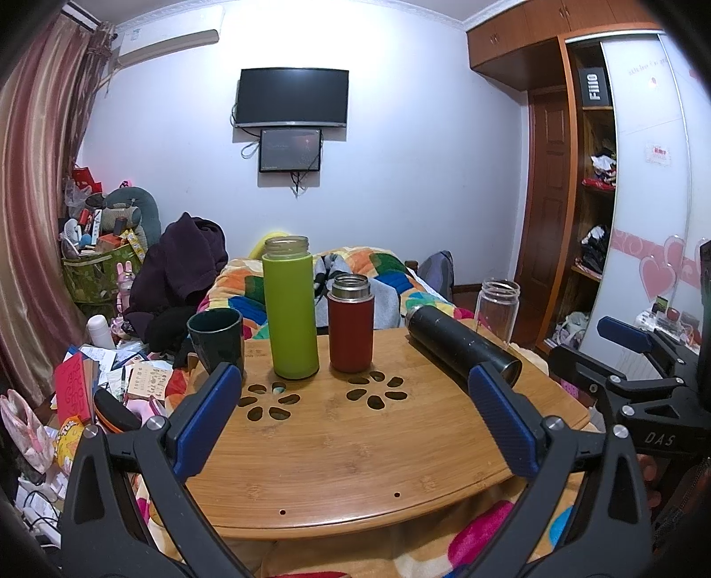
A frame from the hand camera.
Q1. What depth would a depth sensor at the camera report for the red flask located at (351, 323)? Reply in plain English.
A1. Roughly 33.8 cm from the viewpoint.

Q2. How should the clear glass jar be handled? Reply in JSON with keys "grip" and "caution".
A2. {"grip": "hold gently but securely around the body", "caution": "avoid squeezing hard or knocking it, as glass can break"}

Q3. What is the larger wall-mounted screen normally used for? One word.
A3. Viewing

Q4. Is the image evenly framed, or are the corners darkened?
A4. The corners are darkened, as is common with a wide-angle lens.

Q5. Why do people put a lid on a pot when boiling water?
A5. A lid traps heat and steam, so the water boils faster and uses less energy.

